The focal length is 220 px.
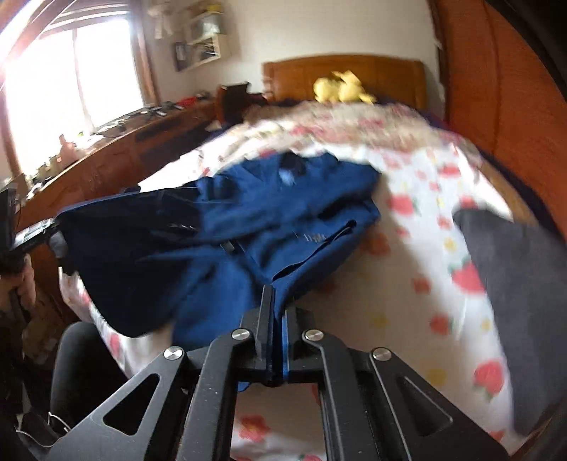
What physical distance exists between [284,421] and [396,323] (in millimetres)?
163

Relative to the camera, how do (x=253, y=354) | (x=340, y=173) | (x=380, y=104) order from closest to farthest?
(x=253, y=354), (x=340, y=173), (x=380, y=104)

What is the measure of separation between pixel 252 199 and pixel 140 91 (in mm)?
1933

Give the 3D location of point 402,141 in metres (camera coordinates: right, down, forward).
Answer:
(0.486, -0.378, 0.695)

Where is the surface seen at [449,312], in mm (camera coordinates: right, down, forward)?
(212, 91, 198)

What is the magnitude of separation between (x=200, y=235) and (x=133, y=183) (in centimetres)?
114.7

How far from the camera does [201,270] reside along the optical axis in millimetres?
290

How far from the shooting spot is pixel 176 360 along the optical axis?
0.064m

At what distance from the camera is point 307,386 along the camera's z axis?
0.188 metres

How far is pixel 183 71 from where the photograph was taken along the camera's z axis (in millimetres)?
1563

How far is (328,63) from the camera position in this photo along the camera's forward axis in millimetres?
1298

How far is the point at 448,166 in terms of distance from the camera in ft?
1.469

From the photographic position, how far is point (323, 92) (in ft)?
4.341

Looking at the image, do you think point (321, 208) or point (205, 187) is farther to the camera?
point (205, 187)

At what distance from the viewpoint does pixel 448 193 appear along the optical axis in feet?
1.245

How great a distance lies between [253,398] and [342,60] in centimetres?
196.8

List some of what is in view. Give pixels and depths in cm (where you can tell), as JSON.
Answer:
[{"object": "bed", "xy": [408, 284], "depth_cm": 25.2}, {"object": "grey garment", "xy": [525, 301]}, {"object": "navy blue garment", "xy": [248, 227], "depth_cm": 35.8}]

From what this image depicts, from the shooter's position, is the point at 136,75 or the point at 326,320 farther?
the point at 136,75
